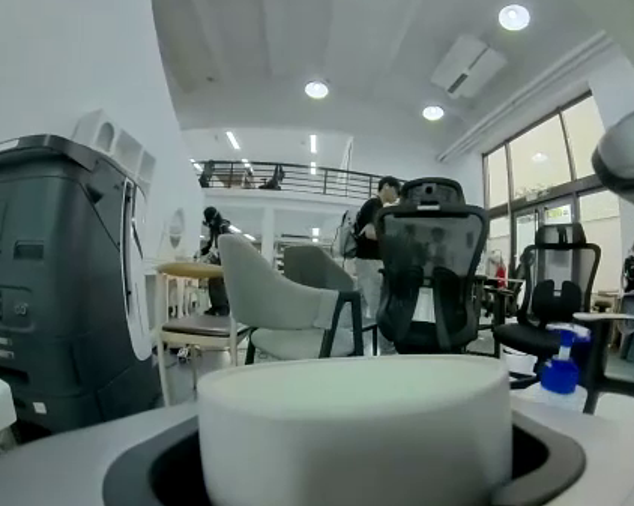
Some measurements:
The distance between the lens and the surface at (161, 356) is 3 ft.
The real-world distance between the surface at (547, 144) and the surface at (350, 332) is approximately 19 ft.
Straight-line distance, the surface at (260, 80) to the surface at (537, 262): 23 ft.
From the lens, the surface at (537, 262) is about 4 ft away.
